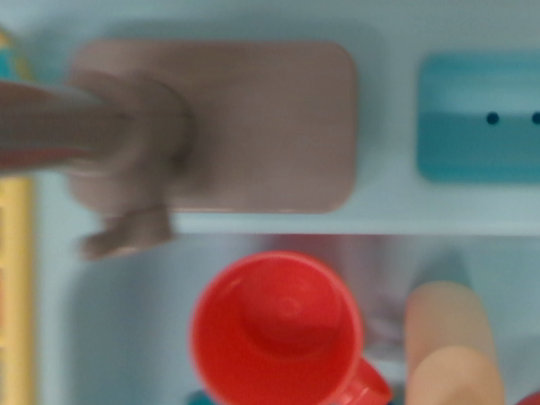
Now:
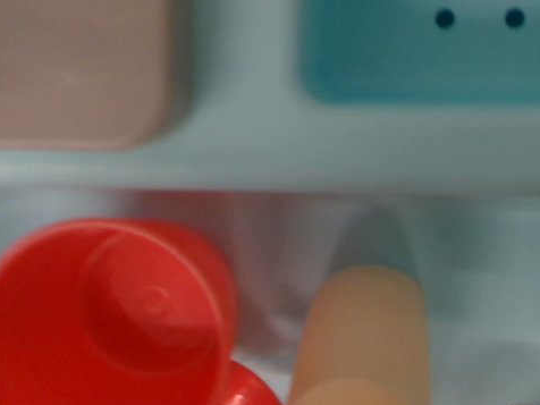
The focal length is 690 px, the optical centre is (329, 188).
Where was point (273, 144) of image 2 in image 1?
[402, 207]
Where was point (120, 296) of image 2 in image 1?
[267, 305]
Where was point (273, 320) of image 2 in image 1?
[371, 321]
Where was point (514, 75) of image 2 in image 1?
[539, 155]
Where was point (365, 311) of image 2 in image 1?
[450, 310]
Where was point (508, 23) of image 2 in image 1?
[534, 121]
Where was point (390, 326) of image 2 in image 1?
[468, 318]
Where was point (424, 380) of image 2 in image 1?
[494, 350]
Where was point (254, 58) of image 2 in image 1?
[391, 157]
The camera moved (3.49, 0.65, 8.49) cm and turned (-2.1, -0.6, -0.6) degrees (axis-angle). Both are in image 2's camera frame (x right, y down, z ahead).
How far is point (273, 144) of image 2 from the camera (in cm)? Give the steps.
Match in image 1: (402, 207)
Lens distortion: small
With the camera's turn undone = (402, 207) rotated by (2.1, 0.6, 0.6) degrees = (409, 183)
Disparity in x = 409 − 273 = 136 px
Pixels from centre = 409 − 329 = 80 px
Depth = (focal length × move right − pixels from centre × move ahead) ÷ disparity = (690 × 3.49 − 80 × 8.49) ÷ 136 = (2408.1 − 679.2) ÷ 136 = 1728.9 ÷ 136 = 12.7 cm
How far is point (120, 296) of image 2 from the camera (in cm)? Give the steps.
Match in image 1: (267, 305)
Lens distortion: small
With the camera's turn undone = (267, 305) rotated by (2.1, 0.6, 0.6) degrees = (274, 278)
Disparity in x = 274 − 120 = 154 px
Pixels from centre = 274 − 329 = -55 px
Depth = (focal length × move right − pixels from centre × move ahead) ÷ disparity = (690 × 3.49 − (-55) × 8.49) ÷ 154 = (2408.1 − (-466.95)) ÷ 154 = 2875.05 ÷ 154 = 18.7 cm
